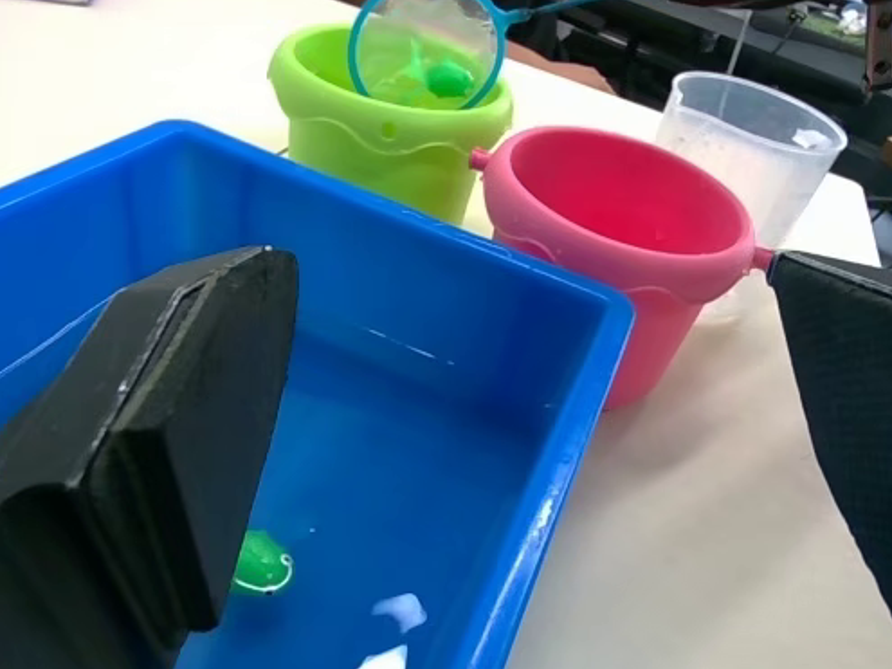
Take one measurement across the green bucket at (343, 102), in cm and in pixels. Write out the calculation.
Actual size ~ 8.9 cm
Edge pixels: (269, 74), (471, 150)
Size in pixels = sqrt((471 - 269)**2 + (150 - 74)**2) = 216 px
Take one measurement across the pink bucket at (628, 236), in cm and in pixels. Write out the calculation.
Actual size ~ 10.5 cm
Edge pixels: (557, 128), (689, 328)
Size in pixels = sqrt((689 - 557)**2 + (328 - 128)**2) = 240 px
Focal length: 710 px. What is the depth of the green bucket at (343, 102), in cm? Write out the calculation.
Depth = focal length * actual size / size in pixels = 710 * 8.9 / 216 = 29.3 cm
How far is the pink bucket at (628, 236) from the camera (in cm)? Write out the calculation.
Depth = focal length * actual size / size in pixels = 710 * 10.5 / 240 = 31.1 cm
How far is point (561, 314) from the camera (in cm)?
24.6
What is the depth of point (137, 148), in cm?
24.4
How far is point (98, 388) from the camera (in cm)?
5.9
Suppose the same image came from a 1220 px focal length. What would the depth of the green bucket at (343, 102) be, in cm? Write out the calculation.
Depth = focal length * actual size / size in pixels = 1220 * 8.9 / 216 = 50.3 cm
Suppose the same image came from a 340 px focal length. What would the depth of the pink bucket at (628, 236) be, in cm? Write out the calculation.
Depth = focal length * actual size / size in pixels = 340 * 10.5 / 240 = 14.9 cm
